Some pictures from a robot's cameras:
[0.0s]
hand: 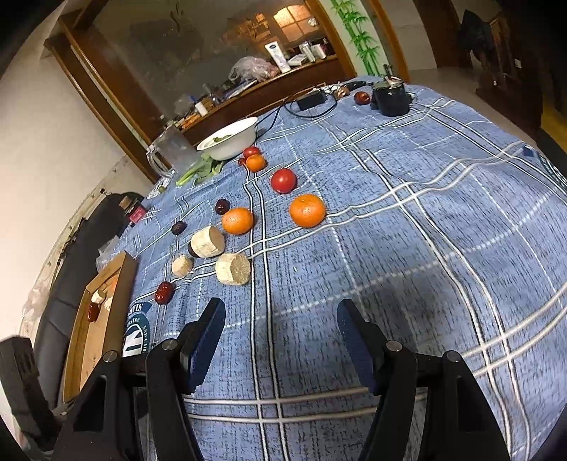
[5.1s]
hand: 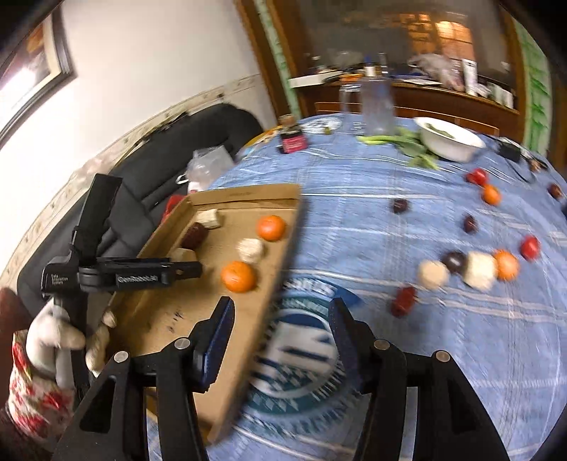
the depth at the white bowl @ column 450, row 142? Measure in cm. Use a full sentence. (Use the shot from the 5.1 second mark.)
From where the picture was taken, the white bowl @ column 450, row 142 is about 26 cm away.
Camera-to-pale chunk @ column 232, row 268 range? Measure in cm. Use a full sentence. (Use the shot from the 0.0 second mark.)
Seen from the camera, the pale chunk @ column 232, row 268 lies at a depth of 19 cm.
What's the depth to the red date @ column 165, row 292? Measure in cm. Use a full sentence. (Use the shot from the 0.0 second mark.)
Seen from the camera, the red date @ column 165, row 292 lies at a depth of 24 cm.
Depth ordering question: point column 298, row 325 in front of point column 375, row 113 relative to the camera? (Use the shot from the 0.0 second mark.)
yes
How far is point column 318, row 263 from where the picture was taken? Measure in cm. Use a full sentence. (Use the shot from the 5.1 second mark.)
From where the picture was taken, point column 318, row 263 is about 23 cm away.
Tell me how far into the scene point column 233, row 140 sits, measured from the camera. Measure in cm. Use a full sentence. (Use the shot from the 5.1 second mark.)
The depth of point column 233, row 140 is 116 cm.
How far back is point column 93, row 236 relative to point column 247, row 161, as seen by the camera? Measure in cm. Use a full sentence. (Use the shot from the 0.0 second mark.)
From the camera, point column 93, row 236 is more distant than point column 247, row 161 by 63 cm.
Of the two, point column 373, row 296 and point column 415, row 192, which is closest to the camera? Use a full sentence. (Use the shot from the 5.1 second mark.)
Point column 373, row 296 and point column 415, row 192 differ in depth, and the closer of them is point column 373, row 296.
